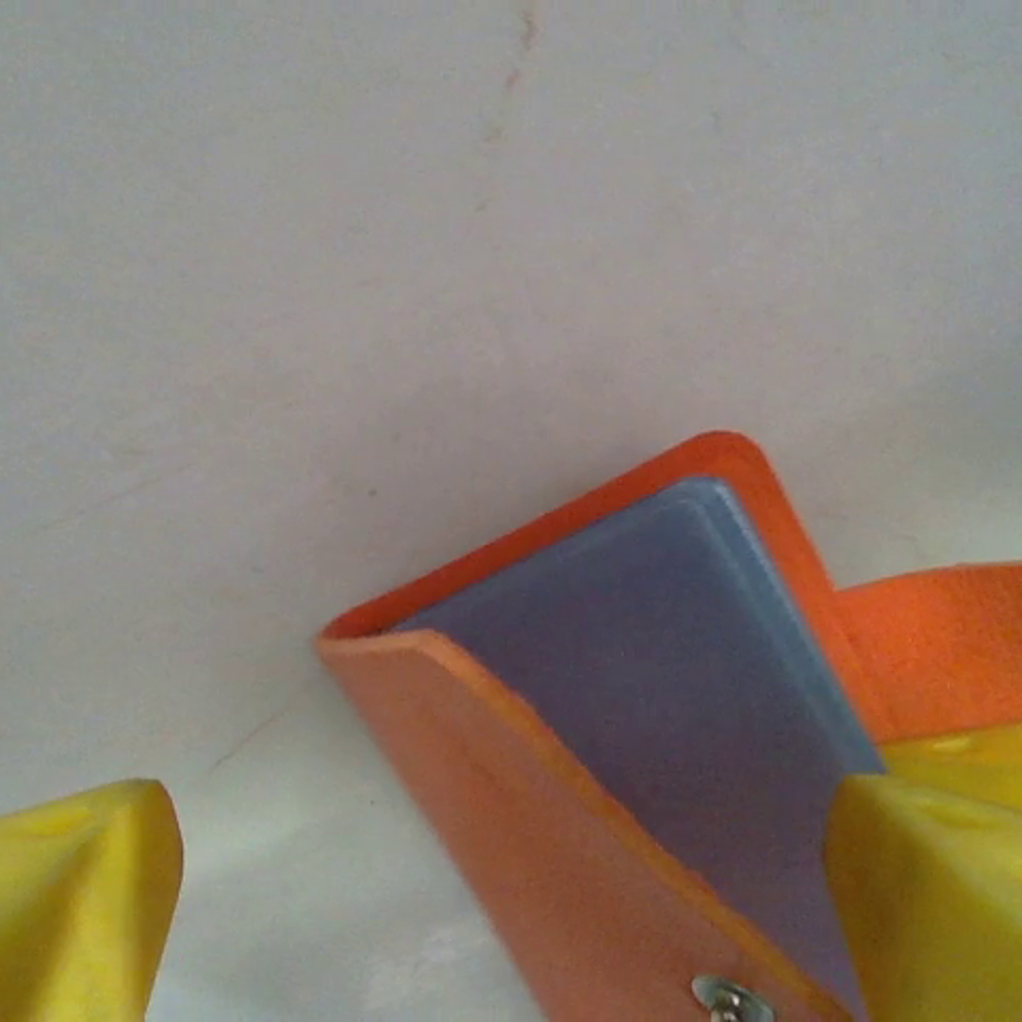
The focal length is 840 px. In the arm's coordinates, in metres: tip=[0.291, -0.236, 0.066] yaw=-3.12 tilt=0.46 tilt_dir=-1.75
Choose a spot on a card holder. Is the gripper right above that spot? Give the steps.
Card holder: at (656, 703)
Where the gripper would land: (489, 781)
Offset right in the image ≈ 0.023 m
Offset up in the image ≈ 0.010 m
Image right, in the arm's axes = (cos(yaw), sin(yaw)) = (cos(-3.12), sin(-3.12)) = (-1.000, -0.022)
Image up, in the arm's axes = (-sin(yaw), cos(yaw)) = (0.022, -1.000)
Move = offset right · image right + offset up · image up = 0.023 · (-1.000, -0.022) + 0.010 · (0.022, -1.000) = (-0.023, -0.011) m
Target = tip + move = (0.291, -0.236) + (-0.023, -0.011) = (0.268, -0.247) m
Distance to move = √((-0.023)² + (-0.011)²) = 0.025 m
Lined up (within 0.02 m)? 0.025 ≥ 0.02, so no
